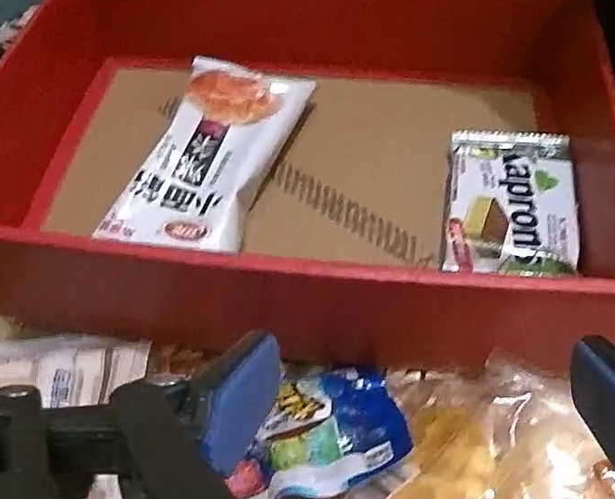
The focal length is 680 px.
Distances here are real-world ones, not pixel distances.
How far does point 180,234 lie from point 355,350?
92 mm

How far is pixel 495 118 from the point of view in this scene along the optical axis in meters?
0.344

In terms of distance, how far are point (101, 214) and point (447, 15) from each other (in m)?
0.205

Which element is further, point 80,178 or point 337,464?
point 80,178

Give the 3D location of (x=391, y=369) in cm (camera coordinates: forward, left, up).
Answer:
(26.7, -3.3, -4.8)

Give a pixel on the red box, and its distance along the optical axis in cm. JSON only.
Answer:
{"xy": [282, 285], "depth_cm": 22.5}

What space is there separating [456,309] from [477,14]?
18.1 cm

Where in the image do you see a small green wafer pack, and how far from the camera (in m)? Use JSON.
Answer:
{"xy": [513, 202], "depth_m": 0.288}

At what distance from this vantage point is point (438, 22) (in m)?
0.337

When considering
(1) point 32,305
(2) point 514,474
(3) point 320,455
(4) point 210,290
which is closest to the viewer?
(2) point 514,474

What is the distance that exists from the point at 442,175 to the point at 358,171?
41 mm

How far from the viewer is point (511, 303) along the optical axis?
0.708 feet

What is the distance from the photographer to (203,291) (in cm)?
23.6

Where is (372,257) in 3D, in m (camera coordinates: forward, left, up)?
(0.302, -0.029, -0.003)

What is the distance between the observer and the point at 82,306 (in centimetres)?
26.5

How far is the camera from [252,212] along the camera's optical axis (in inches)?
12.68

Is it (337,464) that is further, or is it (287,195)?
(287,195)

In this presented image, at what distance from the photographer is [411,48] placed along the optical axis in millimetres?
354

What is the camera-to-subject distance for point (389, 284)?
21.5 cm

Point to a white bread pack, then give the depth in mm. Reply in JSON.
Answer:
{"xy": [209, 159], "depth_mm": 316}
